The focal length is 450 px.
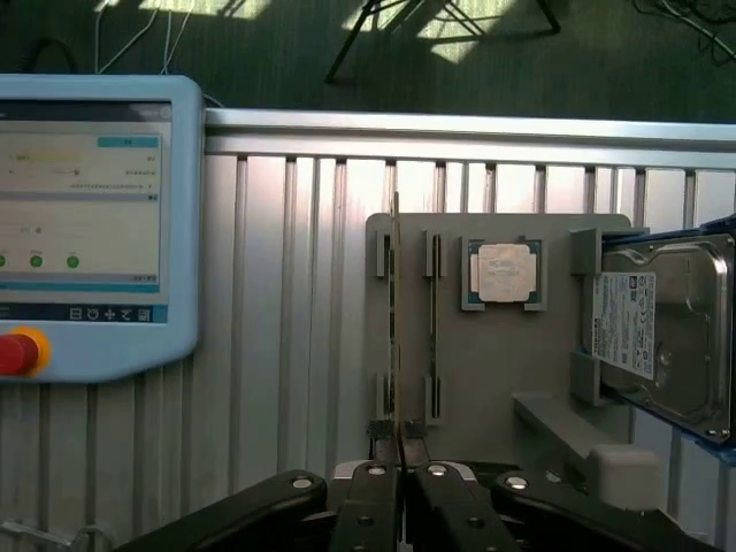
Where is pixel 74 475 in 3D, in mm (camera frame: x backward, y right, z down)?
(-370, -242, 160)

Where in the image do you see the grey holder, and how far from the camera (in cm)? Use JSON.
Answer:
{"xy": [495, 380], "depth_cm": 35.5}

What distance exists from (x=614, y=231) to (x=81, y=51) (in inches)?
55.24

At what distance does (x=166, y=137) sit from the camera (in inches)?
13.07

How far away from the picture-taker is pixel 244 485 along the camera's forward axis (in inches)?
14.45

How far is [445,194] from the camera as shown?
1.186 feet

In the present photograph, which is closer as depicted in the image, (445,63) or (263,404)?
(263,404)

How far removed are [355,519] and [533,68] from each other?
130.6 cm

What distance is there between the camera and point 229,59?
3.860 feet

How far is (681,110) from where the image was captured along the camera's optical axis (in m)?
1.157

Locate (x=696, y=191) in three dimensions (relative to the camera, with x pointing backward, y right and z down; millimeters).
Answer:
(-358, 263, -72)

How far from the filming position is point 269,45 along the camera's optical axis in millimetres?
1176

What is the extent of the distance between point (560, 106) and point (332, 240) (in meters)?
1.041

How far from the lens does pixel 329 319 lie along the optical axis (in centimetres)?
36.3

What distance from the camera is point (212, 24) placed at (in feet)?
3.880

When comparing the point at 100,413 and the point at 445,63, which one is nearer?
the point at 100,413

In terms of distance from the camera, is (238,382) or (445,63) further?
(445,63)

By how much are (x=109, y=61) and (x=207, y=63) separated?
26.3 cm
